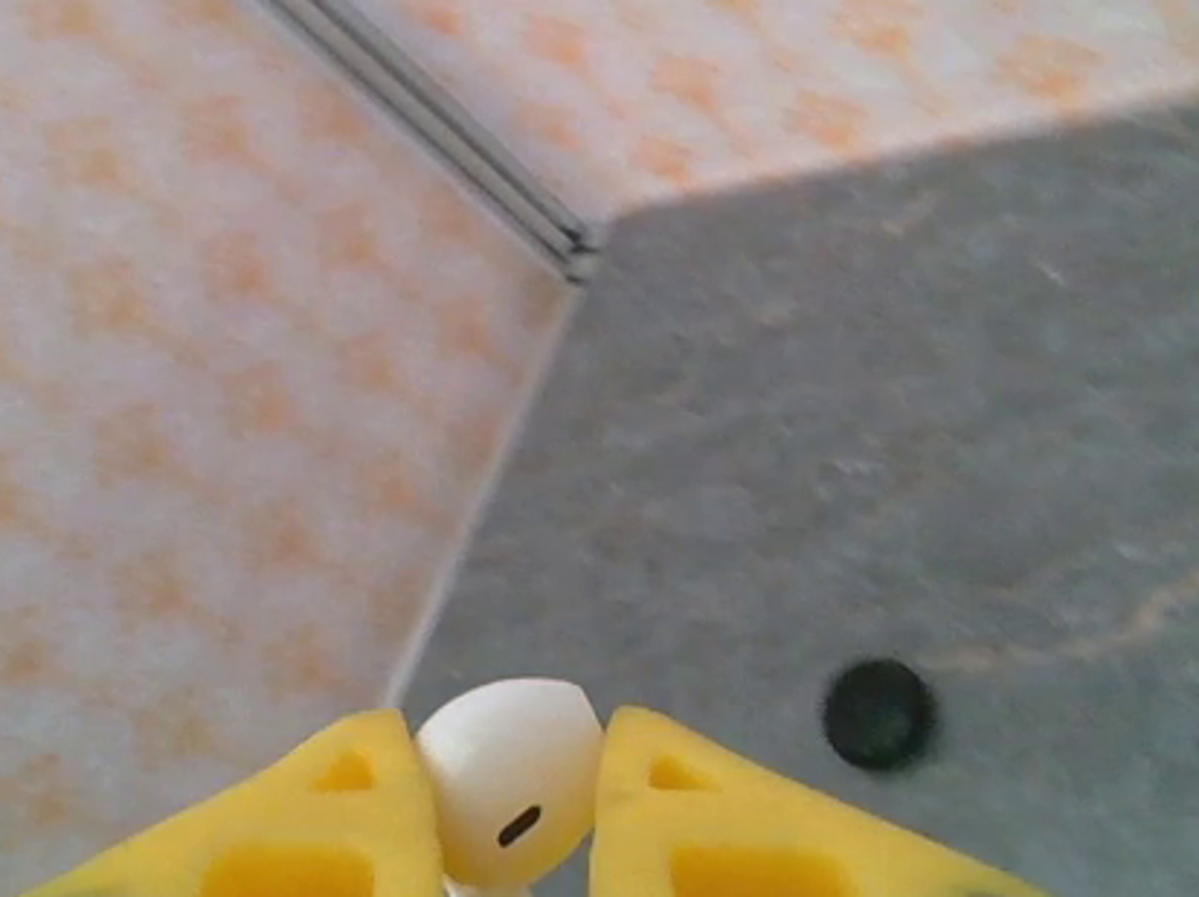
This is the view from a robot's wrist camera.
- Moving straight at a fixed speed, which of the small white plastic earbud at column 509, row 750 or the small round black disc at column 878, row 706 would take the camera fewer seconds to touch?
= the small white plastic earbud
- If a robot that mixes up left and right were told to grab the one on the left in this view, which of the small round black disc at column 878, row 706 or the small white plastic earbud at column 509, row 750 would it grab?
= the small round black disc
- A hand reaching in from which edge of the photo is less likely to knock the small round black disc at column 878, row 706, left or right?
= left
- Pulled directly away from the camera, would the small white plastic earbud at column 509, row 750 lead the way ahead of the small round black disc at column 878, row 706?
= no
